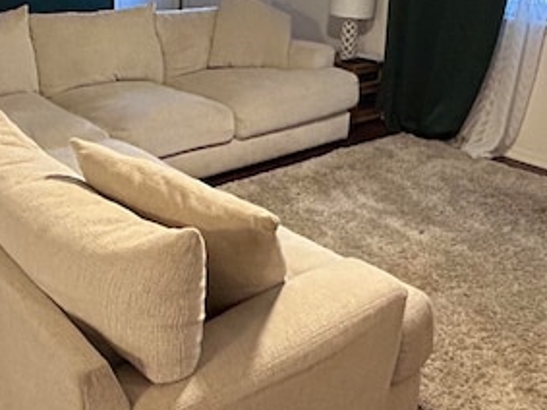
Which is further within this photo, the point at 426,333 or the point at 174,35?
the point at 174,35

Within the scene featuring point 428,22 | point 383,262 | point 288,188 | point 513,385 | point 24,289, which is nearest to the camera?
point 24,289

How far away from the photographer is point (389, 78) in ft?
14.8

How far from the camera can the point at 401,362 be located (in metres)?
1.89

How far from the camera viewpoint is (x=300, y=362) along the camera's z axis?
151 centimetres

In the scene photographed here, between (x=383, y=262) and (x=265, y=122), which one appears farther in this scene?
(x=265, y=122)

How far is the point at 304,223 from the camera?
3184mm

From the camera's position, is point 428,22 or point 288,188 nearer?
point 288,188

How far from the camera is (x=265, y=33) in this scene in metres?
4.13

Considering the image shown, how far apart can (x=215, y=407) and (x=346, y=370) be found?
15.9 inches

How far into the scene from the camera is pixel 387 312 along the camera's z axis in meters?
1.71

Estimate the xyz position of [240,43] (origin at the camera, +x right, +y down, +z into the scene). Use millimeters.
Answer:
(-206, -1013, 4136)

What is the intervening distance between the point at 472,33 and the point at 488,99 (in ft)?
1.38

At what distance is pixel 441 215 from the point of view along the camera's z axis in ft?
11.2

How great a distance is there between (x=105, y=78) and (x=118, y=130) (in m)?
0.69

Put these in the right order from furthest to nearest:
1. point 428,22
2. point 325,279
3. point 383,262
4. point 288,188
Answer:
point 428,22 → point 288,188 → point 383,262 → point 325,279

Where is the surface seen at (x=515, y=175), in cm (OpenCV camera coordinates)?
(131, -19, 401)

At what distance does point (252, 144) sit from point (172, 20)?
38.6 inches

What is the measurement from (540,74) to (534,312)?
6.16 ft

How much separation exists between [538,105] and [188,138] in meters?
2.11

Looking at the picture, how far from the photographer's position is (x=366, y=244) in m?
3.05

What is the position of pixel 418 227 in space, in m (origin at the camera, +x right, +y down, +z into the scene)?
(0.64, 0.08, 3.26)

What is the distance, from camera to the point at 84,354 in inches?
47.8
